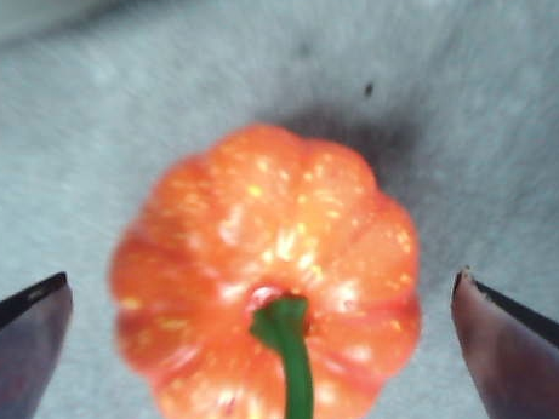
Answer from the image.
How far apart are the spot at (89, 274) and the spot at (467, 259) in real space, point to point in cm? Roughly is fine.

13 centimeters

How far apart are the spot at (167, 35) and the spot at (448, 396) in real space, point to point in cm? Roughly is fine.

15 centimeters

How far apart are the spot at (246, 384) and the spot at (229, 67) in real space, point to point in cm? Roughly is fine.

10 centimeters

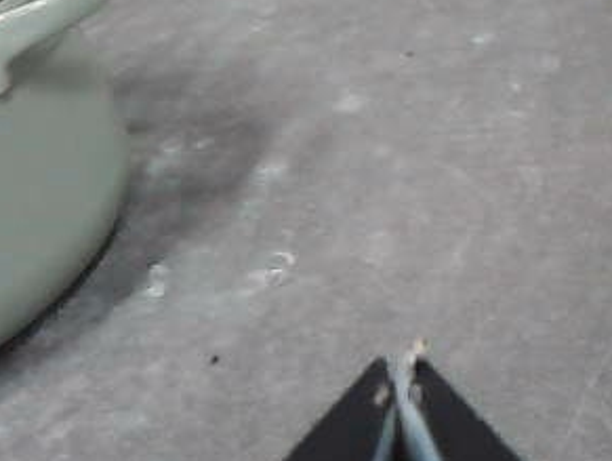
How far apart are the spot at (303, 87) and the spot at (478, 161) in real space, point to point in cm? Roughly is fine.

14 centimeters

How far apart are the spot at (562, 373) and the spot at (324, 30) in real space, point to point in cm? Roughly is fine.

33 centimeters

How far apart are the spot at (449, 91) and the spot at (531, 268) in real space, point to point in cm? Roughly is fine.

15 centimeters

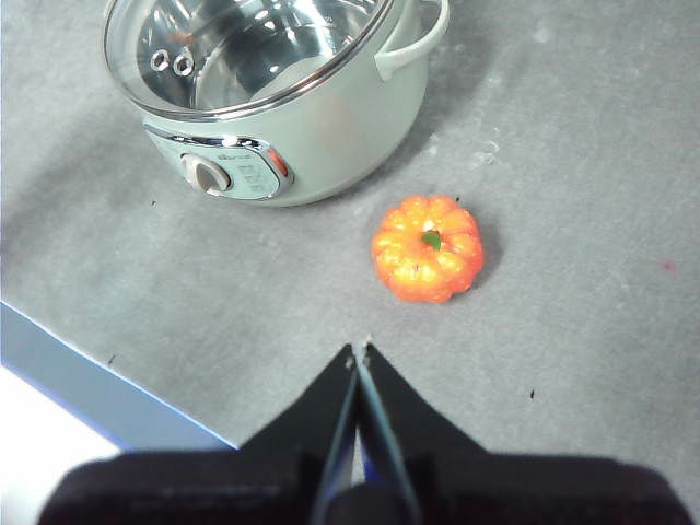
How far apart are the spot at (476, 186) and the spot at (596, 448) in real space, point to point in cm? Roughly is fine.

22 centimeters

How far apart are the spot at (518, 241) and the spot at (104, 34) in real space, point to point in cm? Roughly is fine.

37 centimeters

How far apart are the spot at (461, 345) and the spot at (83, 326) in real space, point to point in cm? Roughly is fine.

34 centimeters

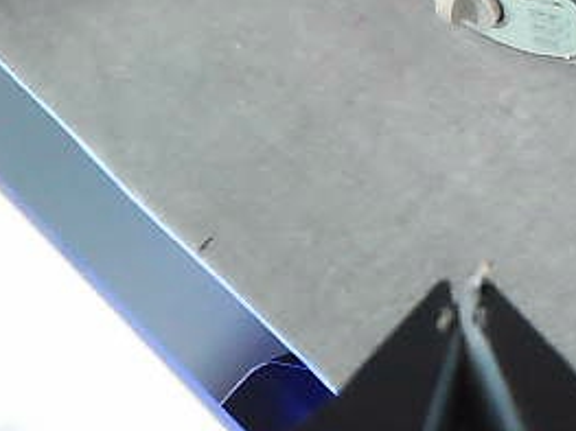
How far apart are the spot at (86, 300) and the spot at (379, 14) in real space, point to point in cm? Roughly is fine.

21 centimeters

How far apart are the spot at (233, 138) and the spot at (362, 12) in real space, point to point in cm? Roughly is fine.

10 centimeters

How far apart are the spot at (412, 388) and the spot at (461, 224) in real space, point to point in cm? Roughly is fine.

38 centimeters

